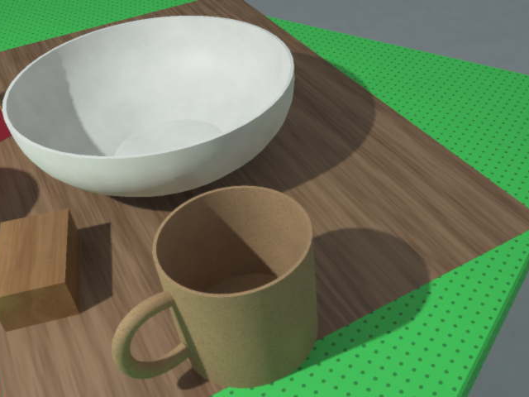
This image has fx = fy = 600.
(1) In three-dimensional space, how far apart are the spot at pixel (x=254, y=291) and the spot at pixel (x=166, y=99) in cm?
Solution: 35.5
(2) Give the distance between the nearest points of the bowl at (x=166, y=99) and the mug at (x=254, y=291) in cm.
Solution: 5.8
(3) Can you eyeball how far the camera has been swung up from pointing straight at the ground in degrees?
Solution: 50
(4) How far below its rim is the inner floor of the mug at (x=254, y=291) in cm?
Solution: 8.0
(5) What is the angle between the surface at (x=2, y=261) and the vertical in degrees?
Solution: 90
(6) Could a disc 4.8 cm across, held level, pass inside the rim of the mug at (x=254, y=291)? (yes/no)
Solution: Yes.
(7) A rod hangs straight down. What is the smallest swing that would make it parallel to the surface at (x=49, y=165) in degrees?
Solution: 8
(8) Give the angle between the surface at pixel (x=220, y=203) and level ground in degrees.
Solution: 90
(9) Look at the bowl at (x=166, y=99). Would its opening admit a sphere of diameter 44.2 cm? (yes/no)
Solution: No.
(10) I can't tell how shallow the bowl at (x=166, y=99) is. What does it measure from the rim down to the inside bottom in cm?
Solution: 8.0
